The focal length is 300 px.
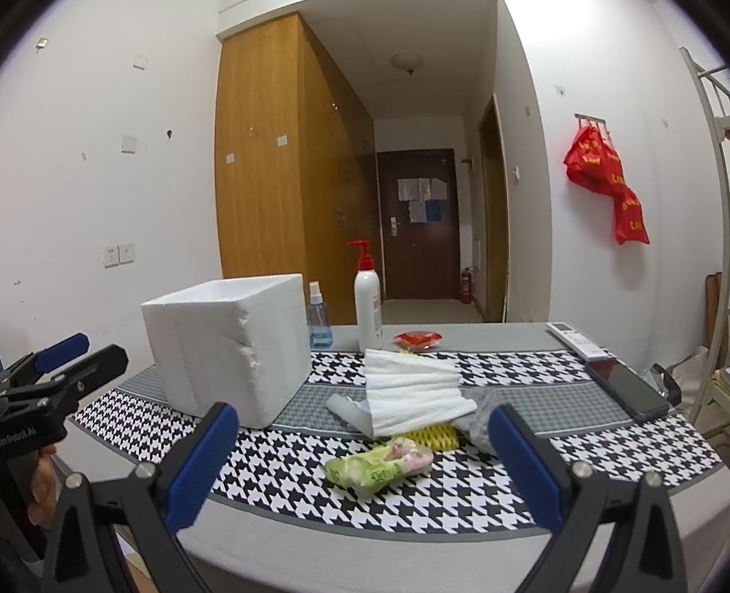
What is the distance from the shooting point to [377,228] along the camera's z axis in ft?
12.460

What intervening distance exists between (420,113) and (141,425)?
4.268 metres

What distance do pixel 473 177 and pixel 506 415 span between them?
365.7 centimetres

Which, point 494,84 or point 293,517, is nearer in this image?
point 293,517

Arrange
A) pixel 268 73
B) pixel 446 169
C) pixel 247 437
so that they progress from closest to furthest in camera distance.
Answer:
1. pixel 247 437
2. pixel 268 73
3. pixel 446 169

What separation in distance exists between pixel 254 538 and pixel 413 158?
417.0 cm

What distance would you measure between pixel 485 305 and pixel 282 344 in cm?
292.8

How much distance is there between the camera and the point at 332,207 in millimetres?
2074

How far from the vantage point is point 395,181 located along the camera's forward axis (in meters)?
3.839

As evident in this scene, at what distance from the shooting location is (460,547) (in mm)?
154

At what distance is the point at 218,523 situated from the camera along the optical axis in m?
0.178

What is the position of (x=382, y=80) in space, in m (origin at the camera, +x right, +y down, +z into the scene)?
(0.182, -2.248, 2.521)

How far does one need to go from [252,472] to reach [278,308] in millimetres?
198

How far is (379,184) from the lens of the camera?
3.887 metres

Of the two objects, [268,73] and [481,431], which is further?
[268,73]

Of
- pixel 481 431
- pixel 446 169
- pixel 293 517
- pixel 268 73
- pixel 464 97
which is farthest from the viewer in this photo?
pixel 446 169

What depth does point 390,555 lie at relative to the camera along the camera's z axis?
0.509 ft

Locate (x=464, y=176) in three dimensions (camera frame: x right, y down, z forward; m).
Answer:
(1.314, -1.607, 3.615)

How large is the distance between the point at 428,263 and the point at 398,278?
1.543 feet

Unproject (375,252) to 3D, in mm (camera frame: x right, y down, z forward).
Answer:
(122, -533, 3629)

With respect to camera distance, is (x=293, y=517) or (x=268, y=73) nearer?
(x=293, y=517)

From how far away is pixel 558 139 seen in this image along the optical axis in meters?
1.092

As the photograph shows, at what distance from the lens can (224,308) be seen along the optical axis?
0.290m
